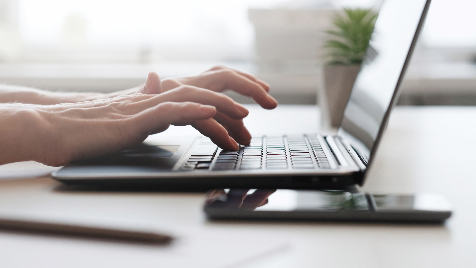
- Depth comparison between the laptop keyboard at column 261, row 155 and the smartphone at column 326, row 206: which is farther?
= laptop keyboard
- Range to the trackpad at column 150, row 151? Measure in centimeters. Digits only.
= 43.0
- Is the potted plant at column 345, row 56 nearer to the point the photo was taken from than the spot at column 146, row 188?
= No
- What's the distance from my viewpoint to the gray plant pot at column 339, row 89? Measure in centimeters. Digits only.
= 62.3
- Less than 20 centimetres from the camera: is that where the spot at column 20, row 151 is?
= No
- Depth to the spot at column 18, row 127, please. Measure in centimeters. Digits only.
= 39.1
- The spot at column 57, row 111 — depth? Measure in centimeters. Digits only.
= 41.2
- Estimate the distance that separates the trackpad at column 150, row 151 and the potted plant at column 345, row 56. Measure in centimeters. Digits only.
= 31.1
